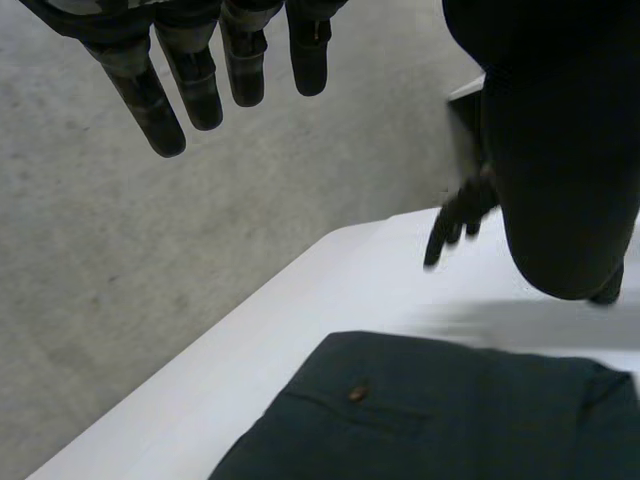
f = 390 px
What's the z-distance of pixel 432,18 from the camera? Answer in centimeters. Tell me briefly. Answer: 163.9 cm or so.
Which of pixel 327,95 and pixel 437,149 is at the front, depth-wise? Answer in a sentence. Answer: It looks like pixel 327,95 is nearer.
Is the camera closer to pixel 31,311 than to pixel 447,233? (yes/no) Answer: no
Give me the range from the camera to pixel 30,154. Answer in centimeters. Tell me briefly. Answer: Somewhere near 54.9 cm.
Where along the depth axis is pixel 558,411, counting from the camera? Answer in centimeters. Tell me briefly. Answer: Depth: 26.5 cm.
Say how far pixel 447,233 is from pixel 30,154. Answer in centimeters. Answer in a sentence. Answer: I'd say 57.2 cm.
